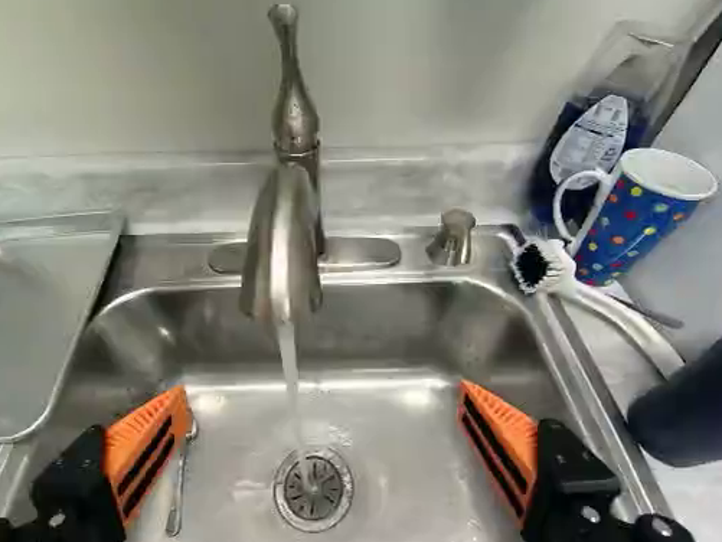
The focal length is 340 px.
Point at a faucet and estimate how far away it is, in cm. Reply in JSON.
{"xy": [286, 244], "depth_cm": 20.5}
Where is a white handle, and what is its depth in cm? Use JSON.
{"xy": [597, 175], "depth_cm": 36.1}
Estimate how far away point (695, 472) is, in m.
0.30
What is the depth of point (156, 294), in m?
0.45
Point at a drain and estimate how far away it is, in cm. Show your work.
Pixel: (312, 511)
Opposite edges: (274, 490), (352, 490)
Size in pixels = 352 - 274 = 78 px
Actual size ≈ 11.4 cm
Depth = focal length * actual size / size in pixels = 340 * 11.4 / 78 = 49.7 cm
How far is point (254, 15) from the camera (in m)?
0.34
